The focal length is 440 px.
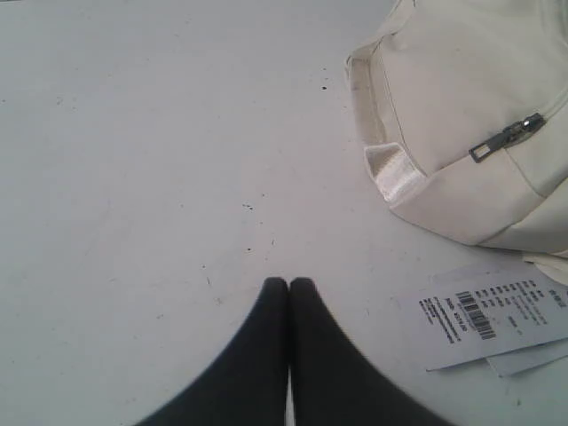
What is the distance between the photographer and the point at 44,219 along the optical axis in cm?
32.8

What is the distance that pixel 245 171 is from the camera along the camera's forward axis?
35.6cm

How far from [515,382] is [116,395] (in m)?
0.205

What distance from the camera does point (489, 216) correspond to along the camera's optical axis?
0.832ft

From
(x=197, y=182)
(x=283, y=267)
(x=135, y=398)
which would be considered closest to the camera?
(x=135, y=398)

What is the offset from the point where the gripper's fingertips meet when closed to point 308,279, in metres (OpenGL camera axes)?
(0.015, -0.022, -0.157)

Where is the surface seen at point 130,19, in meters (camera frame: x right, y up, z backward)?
(-0.205, 0.235, -0.593)

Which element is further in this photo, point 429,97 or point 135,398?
point 429,97

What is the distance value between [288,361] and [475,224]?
0.671 ft

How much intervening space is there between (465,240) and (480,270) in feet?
0.066

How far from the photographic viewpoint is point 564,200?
0.727 feet

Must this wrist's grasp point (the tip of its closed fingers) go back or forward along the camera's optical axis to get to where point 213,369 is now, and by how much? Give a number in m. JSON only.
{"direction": "back", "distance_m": 0.045}

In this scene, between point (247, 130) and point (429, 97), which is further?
point (247, 130)

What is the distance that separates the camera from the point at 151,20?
58.4 cm

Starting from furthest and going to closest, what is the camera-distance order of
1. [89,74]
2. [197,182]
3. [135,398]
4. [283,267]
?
[89,74], [197,182], [283,267], [135,398]

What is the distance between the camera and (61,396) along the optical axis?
0.759ft

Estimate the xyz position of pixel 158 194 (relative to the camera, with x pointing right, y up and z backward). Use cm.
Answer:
(-9.7, -0.1, -34.1)

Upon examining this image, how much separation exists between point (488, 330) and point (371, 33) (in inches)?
15.33

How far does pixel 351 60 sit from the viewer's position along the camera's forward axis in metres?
0.404

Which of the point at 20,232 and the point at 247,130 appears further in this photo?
the point at 247,130

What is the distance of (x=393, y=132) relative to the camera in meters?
0.313

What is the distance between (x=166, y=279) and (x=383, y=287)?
0.452 feet

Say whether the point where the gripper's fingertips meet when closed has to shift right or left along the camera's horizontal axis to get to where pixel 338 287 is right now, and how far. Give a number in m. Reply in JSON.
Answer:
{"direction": "right", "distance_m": 0.033}

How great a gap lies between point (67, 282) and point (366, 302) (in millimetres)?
191

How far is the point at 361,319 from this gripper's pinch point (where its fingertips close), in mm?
148

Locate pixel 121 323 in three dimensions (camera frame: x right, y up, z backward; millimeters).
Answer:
(-95, -77, -260)

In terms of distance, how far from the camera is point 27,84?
48.0cm
